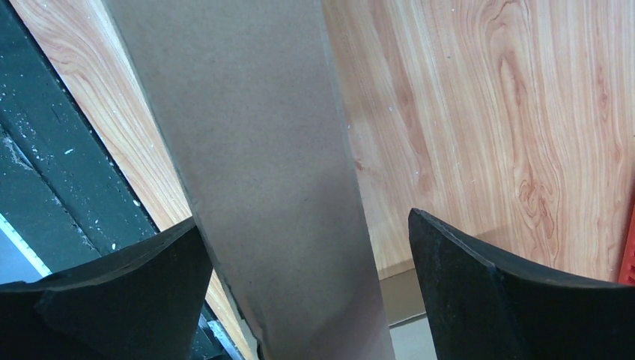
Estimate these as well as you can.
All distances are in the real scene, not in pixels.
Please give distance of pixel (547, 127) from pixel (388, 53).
Approximately 173 millimeters.
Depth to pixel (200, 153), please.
Approximately 99 millimeters.
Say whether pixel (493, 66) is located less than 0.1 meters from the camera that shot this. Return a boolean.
False
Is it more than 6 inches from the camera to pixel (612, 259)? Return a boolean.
True
